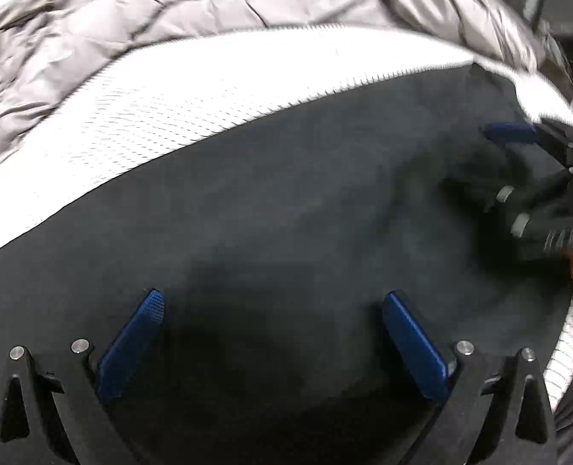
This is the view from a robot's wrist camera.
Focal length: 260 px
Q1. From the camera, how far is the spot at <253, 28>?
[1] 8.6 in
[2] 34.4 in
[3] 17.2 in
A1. [3]

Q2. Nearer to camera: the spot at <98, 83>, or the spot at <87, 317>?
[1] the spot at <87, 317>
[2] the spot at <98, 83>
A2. [1]

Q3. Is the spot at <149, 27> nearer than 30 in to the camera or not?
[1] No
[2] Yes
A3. [2]

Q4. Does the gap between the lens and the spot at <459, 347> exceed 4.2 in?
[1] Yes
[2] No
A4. [2]

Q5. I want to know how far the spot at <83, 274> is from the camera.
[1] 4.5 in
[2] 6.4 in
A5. [2]

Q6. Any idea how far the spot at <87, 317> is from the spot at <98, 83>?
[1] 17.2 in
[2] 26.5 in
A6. [1]

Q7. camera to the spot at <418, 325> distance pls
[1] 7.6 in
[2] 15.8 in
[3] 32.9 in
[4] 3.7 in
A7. [4]

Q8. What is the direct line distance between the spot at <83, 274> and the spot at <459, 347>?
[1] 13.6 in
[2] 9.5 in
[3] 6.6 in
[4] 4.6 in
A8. [2]

